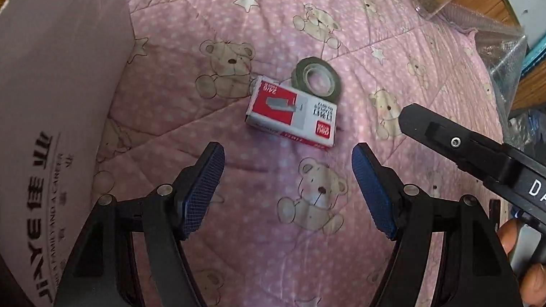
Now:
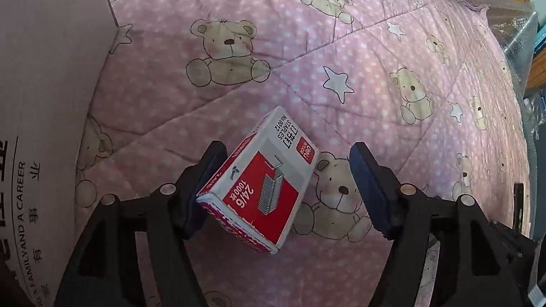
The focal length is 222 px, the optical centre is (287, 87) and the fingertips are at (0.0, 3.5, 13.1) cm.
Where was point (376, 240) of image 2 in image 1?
[347, 235]
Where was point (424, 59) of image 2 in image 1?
[403, 81]
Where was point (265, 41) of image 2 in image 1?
[262, 62]
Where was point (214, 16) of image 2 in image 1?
[219, 37]
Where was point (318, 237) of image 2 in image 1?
[298, 227]
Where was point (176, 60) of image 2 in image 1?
[187, 74]
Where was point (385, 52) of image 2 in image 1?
[365, 75]
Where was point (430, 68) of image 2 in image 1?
[409, 90]
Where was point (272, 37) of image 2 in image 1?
[268, 59]
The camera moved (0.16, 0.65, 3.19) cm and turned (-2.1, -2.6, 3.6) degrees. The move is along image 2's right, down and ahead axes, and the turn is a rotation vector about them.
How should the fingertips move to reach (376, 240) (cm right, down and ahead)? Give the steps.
Match in image 1: (347, 235)
Lens distortion: too large to triangulate
Depth: about 12.1 cm
Right of the camera: about 6.3 cm
Down from the camera: about 10.9 cm
From the fingertips = (right, down, depth) - fingertips = (6.3, 10.9, 12.1) - (0.0, 3.5, 13.1) = (6.3, 7.4, -1.0) cm
Is that point where the fingertips would close? no
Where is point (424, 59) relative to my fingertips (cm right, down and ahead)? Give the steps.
Match in image 1: (403, 81)
Lens distortion: too large to triangulate
Depth: about 23.1 cm
Right of the camera: about 16.5 cm
Down from the camera: about -3.4 cm
From the fingertips = (right, down, depth) - fingertips = (16.5, -3.4, 23.1) - (0.0, 3.5, 13.1) = (16.5, -6.9, 10.0) cm
Is that point where the fingertips would close? no
